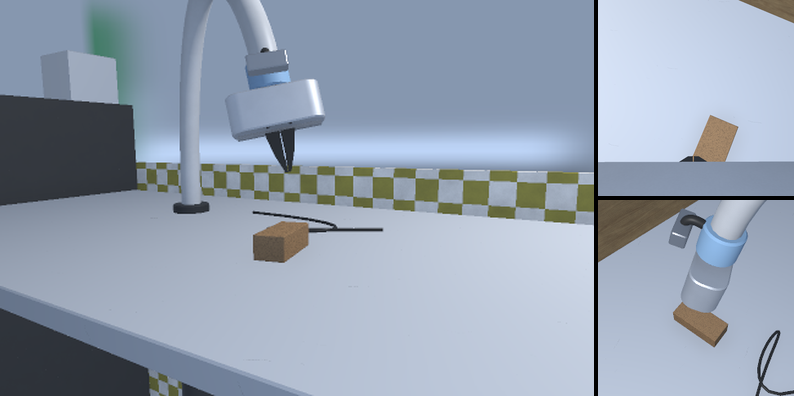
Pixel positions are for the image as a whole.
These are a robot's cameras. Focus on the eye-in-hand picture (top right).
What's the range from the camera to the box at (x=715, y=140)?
21.9 cm
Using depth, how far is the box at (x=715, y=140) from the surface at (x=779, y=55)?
21.0 cm
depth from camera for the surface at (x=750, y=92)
26.5 cm
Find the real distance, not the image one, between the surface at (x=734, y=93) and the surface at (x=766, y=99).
5.8 cm
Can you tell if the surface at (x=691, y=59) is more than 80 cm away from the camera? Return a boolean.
false
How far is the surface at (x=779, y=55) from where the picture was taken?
27.1 cm
